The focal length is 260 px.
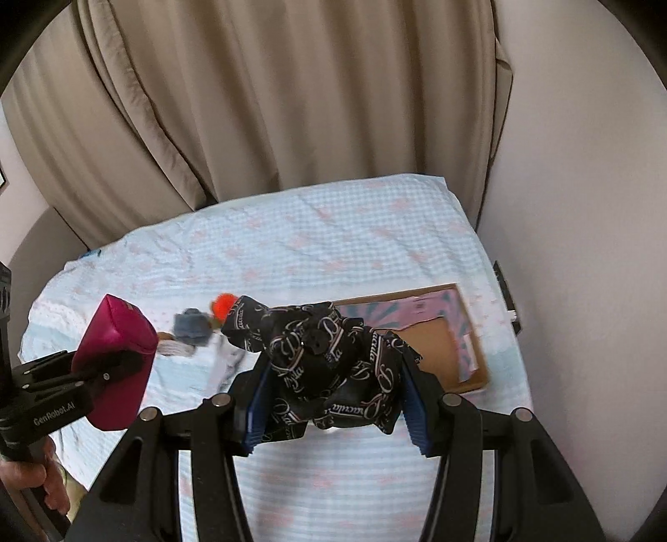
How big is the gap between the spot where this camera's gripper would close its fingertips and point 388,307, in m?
0.280

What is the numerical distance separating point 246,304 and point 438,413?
0.114 meters

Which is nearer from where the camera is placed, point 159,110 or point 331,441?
point 331,441

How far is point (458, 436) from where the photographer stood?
0.057 metres

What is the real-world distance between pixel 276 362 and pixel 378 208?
586 millimetres

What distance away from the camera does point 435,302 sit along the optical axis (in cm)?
39.7

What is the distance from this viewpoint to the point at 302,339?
3.97 inches

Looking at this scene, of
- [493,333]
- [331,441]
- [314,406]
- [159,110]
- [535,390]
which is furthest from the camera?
[159,110]

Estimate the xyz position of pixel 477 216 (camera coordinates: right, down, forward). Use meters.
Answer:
(0.556, -0.258, 0.858)

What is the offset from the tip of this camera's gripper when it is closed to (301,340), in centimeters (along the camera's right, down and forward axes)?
(-1.4, -1.3, -2.9)

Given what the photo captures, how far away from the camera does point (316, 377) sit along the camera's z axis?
96 mm

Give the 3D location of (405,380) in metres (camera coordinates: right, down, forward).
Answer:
(0.028, 0.038, 0.092)

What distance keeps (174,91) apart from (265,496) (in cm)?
109.0

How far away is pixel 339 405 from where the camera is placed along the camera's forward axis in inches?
3.63

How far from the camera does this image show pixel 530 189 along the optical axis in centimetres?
53.6

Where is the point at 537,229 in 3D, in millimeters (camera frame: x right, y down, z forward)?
(562, -147, 534)

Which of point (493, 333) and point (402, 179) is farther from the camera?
point (402, 179)

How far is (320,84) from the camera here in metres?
0.561

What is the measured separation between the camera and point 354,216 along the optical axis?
628 mm

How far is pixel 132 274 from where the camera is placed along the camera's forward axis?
2.339ft

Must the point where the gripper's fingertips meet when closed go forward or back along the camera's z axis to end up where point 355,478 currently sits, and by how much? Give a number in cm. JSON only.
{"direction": "forward", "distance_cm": 18.3}

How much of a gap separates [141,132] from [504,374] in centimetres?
116.0

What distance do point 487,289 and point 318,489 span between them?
48.4cm

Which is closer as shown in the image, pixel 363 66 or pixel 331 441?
pixel 331 441

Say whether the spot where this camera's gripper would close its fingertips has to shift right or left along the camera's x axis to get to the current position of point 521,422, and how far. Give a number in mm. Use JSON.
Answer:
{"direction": "right", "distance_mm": 59}

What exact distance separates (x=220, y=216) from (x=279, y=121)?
354 millimetres

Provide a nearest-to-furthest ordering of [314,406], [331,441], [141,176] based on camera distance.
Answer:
[314,406]
[331,441]
[141,176]
